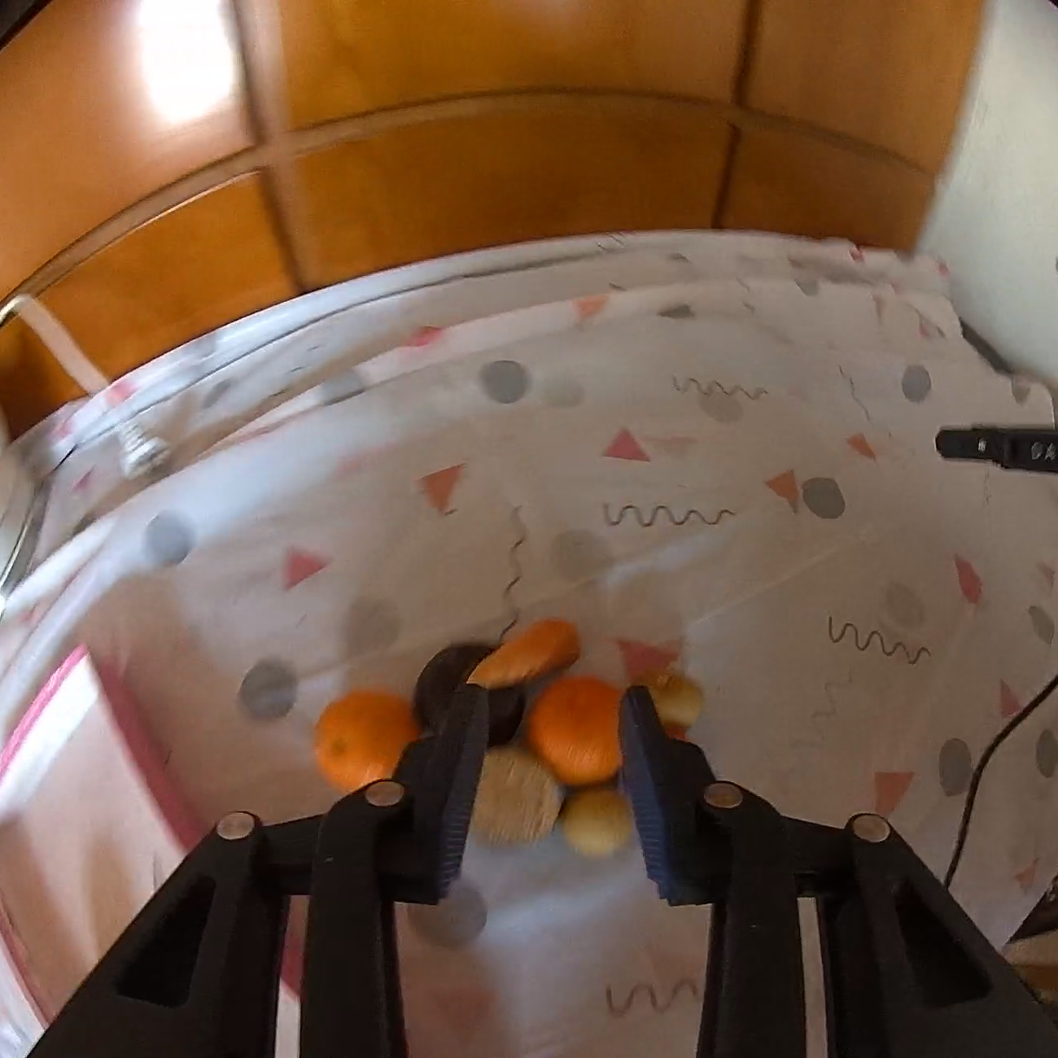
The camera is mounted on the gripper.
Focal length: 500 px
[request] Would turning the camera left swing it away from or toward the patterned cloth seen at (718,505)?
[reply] away from
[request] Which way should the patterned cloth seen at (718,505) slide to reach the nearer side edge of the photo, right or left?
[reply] right
